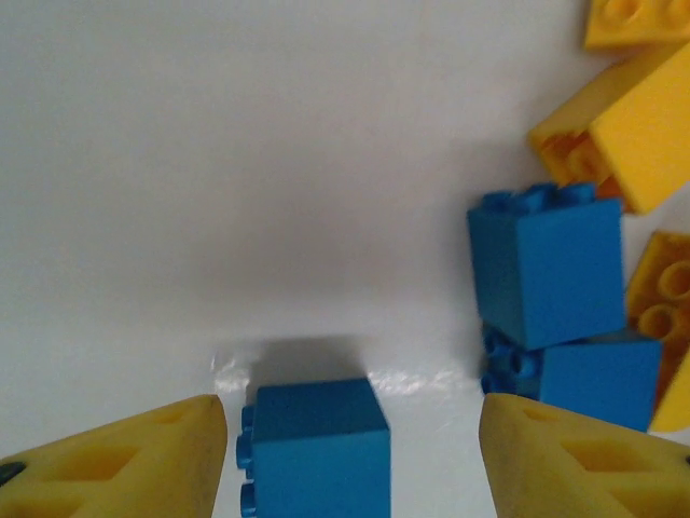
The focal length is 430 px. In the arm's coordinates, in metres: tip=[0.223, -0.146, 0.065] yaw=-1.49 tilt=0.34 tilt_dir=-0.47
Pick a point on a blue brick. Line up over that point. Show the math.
Blue brick: pixel (599, 377)
Going straight down, the gripper lands at: (324, 339)
Gap right in the image ≈ 0.078 m
Gap up in the image ≈ -0.006 m
Image right, in the arm's axes = (cos(yaw), sin(yaw)) = (cos(-1.49), sin(-1.49)) = (0.081, -0.997)
Image up, in the arm's axes = (-sin(yaw), cos(yaw)) = (0.997, 0.081)
Move = gap right × image right + gap up × image up = 0.078 × (0.081, -0.997) + (-0.006) × (0.997, 0.081) = (0.000, -0.078) m
New position = tip + move = (0.223, -0.146) + (0.000, -0.078) = (0.223, -0.224) m
Length of the move = √(0.000² + (-0.078)²) = 0.078 m
Lined up before the move (within 0.02 m)? 0.078 ≥ 0.02, so no
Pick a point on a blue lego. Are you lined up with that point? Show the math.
Blue lego: pixel (315, 439)
Going straight down, the gripper lands at: (324, 339)
Gap right in the image ≈ -0.007 m
Gap up in the image ≈ -0.016 m
Image right, in the arm's axes = (cos(yaw), sin(yaw)) = (cos(-1.49), sin(-1.49)) = (0.081, -0.997)
Image up, in the arm's axes = (-sin(yaw), cos(yaw)) = (0.997, 0.081)
Move = gap right × image right + gap up × image up = -0.007 × (0.081, -0.997) + (-0.016) × (0.997, 0.081) = (-0.017, 0.006) m
New position = tip + move = (0.223, -0.146) + (-0.017, 0.006) = (0.206, -0.140) m
Length of the move = √((-0.017)² + 0.006²) = 0.018 m
Lined up (within 0.02 m)? 0.018 < 0.02, so yes
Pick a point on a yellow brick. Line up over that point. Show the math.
Yellow brick: pixel (619, 135)
Going straight down, the gripper lands at: (324, 339)
Gap right in the image ≈ 0.076 m
Gap up in the image ≈ 0.063 m
Image right, in the arm's axes = (cos(yaw), sin(yaw)) = (cos(-1.49), sin(-1.49)) = (0.081, -0.997)
Image up, in the arm's axes = (-sin(yaw), cos(yaw)) = (0.997, 0.081)
Move = gap right × image right + gap up × image up = 0.076 × (0.081, -0.997) + 0.063 × (0.997, 0.081) = (0.069, -0.071) m
New position = tip + move = (0.223, -0.146) + (0.069, -0.071) = (0.292, -0.217) m
Length of the move = √(0.069² + (-0.071)²) = 0.099 m
Lined up before the move (within 0.02 m)? 0.099 ≥ 0.02, so no
